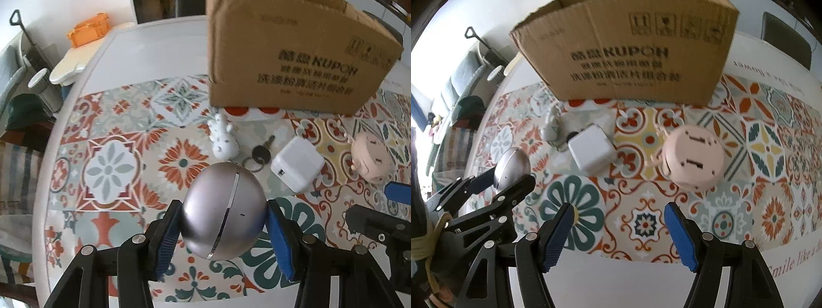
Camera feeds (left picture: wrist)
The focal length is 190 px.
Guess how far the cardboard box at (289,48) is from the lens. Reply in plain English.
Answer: Looks like 14.5 centimetres.
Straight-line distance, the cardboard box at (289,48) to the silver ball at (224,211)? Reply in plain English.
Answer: Somewhere around 15.2 centimetres.
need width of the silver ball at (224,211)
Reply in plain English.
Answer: 4.9 centimetres wide.
